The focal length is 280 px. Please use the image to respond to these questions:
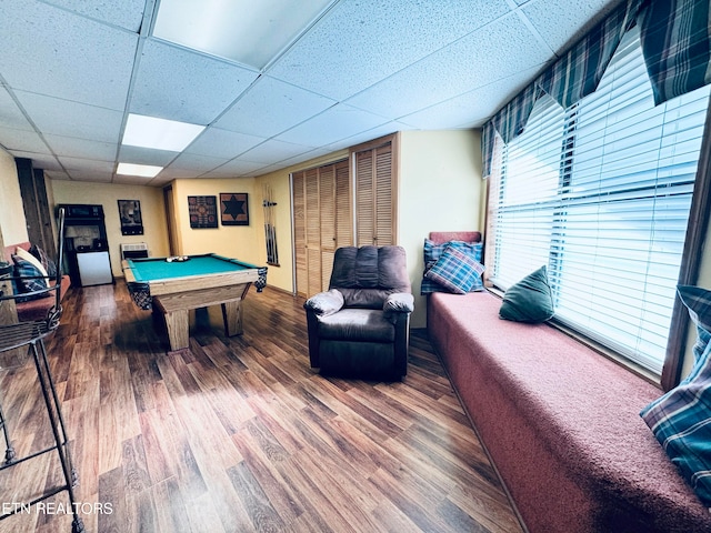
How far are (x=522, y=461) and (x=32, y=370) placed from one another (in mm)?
3655

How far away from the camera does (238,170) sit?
4.83 meters

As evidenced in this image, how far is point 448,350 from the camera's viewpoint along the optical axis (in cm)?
226

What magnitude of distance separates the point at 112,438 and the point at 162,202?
21.9 ft

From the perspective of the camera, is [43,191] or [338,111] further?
[43,191]

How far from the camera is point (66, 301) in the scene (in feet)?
15.1

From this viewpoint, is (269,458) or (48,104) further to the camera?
(48,104)

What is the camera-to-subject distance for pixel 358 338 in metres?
2.18

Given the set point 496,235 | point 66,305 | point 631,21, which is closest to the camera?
point 631,21

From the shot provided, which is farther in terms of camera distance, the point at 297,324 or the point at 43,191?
the point at 43,191

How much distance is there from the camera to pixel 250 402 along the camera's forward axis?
6.59ft

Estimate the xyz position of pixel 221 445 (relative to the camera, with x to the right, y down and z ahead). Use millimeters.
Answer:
(-771, 1033, 1620)

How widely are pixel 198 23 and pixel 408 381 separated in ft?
8.32

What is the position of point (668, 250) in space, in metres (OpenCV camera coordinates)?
(1.33, -0.07, 1.20)

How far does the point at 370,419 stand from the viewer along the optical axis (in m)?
1.82

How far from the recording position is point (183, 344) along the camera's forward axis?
9.14 ft

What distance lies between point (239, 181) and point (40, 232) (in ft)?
10.1

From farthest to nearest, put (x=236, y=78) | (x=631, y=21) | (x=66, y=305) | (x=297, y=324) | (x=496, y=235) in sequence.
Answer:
(x=66, y=305), (x=297, y=324), (x=496, y=235), (x=236, y=78), (x=631, y=21)

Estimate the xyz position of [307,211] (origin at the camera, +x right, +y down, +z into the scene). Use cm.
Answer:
(-77, -88, 450)

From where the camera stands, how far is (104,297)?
195 inches

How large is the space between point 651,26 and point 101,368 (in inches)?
163

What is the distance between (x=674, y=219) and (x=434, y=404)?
1598 mm

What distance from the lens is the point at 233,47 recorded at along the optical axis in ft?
4.94
